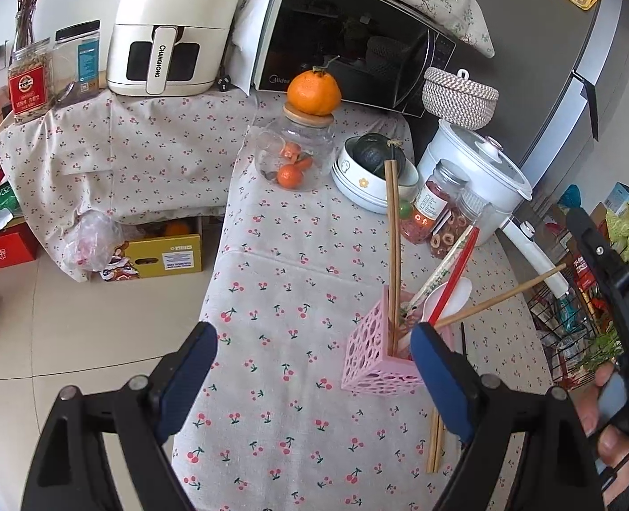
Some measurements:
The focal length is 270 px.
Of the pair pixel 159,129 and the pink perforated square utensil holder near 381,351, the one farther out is pixel 159,129.
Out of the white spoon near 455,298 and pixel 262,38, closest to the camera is the white spoon near 455,298.
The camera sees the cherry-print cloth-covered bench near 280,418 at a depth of 8.9 inches.
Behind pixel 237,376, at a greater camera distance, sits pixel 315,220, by 6.8 inches.
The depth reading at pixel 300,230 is 15.4 inches.
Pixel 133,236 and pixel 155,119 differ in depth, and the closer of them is pixel 155,119.
